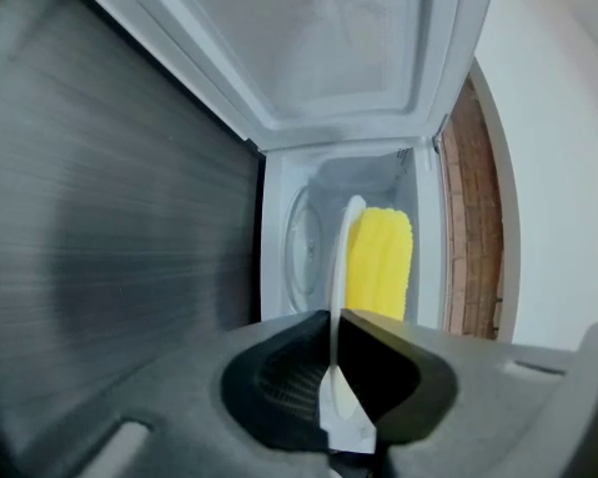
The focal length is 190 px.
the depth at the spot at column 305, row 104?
It's about 156 millimeters away.
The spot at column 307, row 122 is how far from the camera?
Roughly 182 millimeters from the viewpoint.
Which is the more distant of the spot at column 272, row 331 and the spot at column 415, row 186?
It would be the spot at column 415, row 186.
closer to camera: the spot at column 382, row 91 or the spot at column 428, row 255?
the spot at column 382, row 91
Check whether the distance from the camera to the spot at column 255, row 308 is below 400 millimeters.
yes
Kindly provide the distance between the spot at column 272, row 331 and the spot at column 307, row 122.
About 195 millimeters.
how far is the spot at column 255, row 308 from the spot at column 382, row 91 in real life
roughly 291 millimeters
